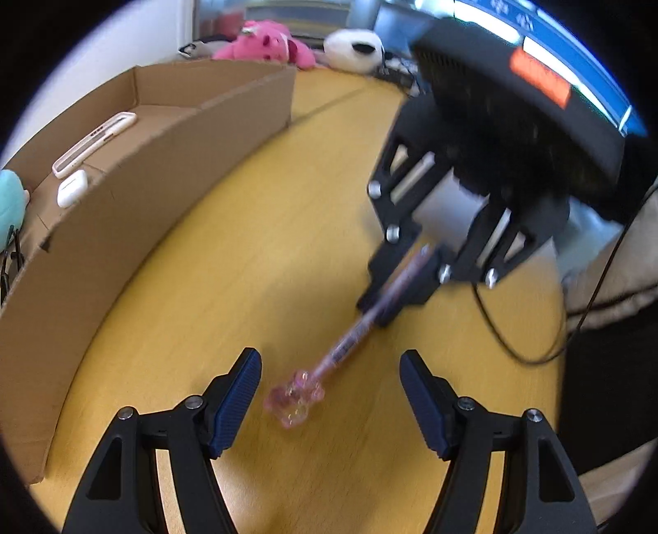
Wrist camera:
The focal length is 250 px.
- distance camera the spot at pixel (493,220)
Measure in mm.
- 114 mm
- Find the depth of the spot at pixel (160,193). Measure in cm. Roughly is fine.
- 12 cm
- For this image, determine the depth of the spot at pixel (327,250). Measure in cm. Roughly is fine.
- 17 cm
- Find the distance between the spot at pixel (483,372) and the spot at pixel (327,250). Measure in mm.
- 140 mm
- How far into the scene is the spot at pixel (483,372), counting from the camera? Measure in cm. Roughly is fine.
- 14 cm
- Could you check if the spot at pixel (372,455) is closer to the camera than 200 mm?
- yes
